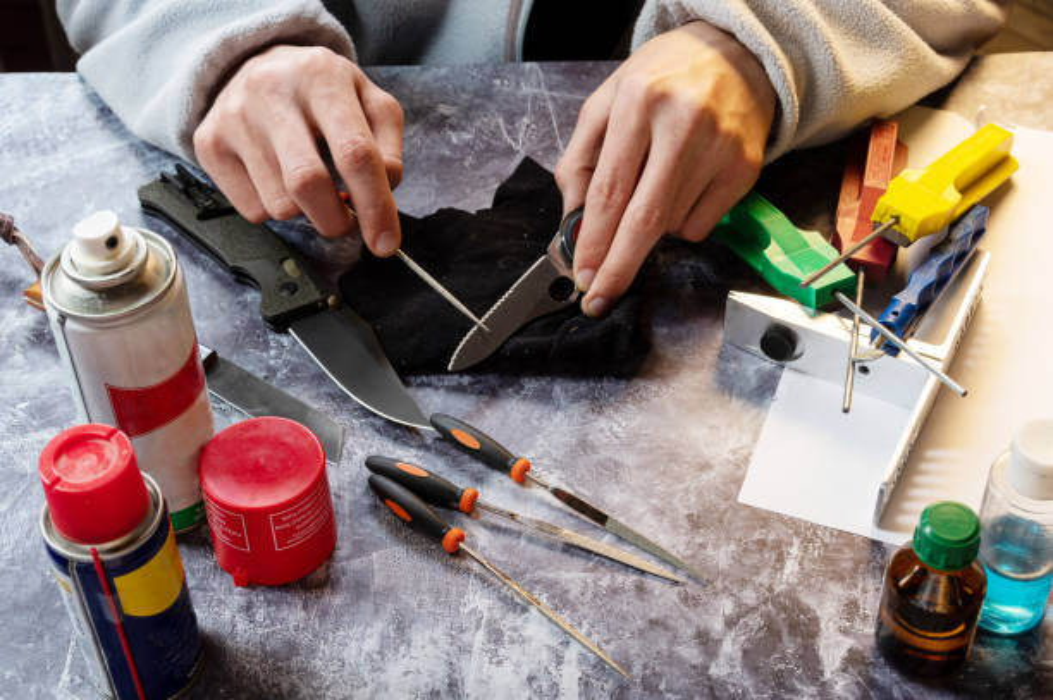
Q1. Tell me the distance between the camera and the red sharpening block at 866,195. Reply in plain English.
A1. It's 95.1 cm away.

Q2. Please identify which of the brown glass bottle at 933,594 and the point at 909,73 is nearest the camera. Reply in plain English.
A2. The brown glass bottle at 933,594 is the nearer one.

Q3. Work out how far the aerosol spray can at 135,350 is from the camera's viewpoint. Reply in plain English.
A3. 71.9 cm.

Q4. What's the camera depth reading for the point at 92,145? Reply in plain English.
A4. 103.0 cm.

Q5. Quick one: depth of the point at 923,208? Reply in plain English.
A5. I'd estimate 89.8 cm.

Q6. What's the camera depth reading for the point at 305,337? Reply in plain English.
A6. Roughly 89.1 cm.

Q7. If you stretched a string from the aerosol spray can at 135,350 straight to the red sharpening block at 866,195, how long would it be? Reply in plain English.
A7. About 43.4 cm apart.

